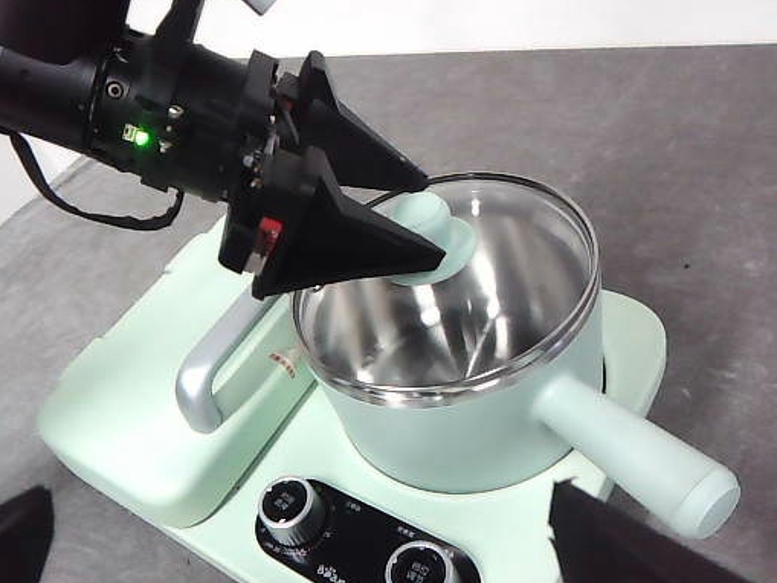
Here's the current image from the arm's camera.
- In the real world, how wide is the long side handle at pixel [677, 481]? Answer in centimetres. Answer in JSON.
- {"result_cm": 2.8}
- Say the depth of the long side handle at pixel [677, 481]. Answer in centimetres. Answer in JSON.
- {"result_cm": 26.3}
